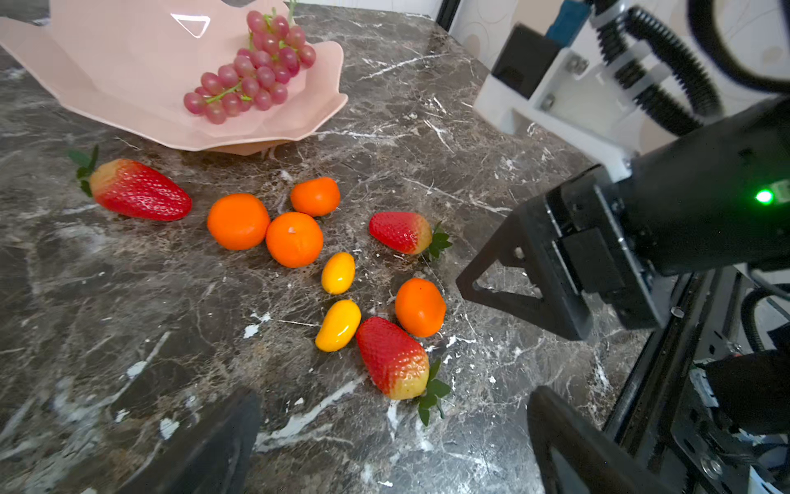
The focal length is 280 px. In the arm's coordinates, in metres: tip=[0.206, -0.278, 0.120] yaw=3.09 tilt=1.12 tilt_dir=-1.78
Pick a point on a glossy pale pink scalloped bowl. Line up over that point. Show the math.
Glossy pale pink scalloped bowl: at (119, 57)
Going straight down, the gripper lands at: (335, 435)
Gap right in the image: about -0.236 m
Gap up in the image: about 0.272 m
Image right, in the arm's axes = (cos(yaw), sin(yaw)) = (cos(3.09), sin(3.09)) = (-0.999, 0.052)
Image up, in the arm's axes = (-sin(yaw), cos(yaw)) = (-0.052, -0.999)
Move = gap right * image right + gap up * image up = -0.236 * (-0.999, 0.052) + 0.272 * (-0.052, -0.999) = (0.222, -0.284) m
Target = tip + move = (0.206, -0.278) + (0.222, -0.284) = (0.428, -0.562) m
Distance to move = sqrt(0.222^2 + (-0.284)^2) = 0.360 m
Lined up to begin with (within 0.02 m)? 0.360 >= 0.02, so no
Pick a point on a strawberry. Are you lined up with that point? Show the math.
Strawberry: at (401, 230)
Going straight down, the gripper lands at: (335, 435)
Gap right in the image: about 0.039 m
Gap up in the image: about 0.145 m
Image right, in the arm's axes = (cos(yaw), sin(yaw)) = (cos(3.09), sin(3.09)) = (-0.999, 0.052)
Image up, in the arm's axes = (-sin(yaw), cos(yaw)) = (-0.052, -0.999)
Move = gap right * image right + gap up * image up = 0.039 * (-0.999, 0.052) + 0.145 * (-0.052, -0.999) = (-0.047, -0.143) m
Target = tip + move = (0.206, -0.278) + (-0.047, -0.143) = (0.159, -0.421) m
Distance to move = sqrt((-0.047)^2 + (-0.143)^2) = 0.151 m
Lined up (within 0.02 m)? 0.151 >= 0.02, so no
